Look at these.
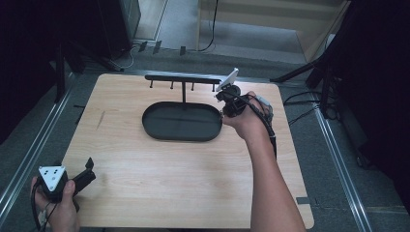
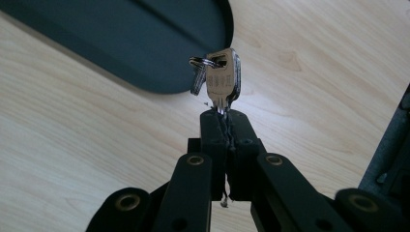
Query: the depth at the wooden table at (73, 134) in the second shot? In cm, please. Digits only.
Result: 24.0
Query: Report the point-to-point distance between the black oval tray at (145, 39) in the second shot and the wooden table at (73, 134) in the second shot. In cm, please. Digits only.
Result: 14.0
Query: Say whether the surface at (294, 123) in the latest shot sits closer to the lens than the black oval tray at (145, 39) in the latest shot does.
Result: Nope.
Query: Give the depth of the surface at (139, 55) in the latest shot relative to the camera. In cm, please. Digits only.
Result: 24.9
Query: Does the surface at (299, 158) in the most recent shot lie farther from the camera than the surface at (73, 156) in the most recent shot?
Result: Yep.
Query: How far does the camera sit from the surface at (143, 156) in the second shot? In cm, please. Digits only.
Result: 25.4
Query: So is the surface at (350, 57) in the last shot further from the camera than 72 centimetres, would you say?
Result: Nope.
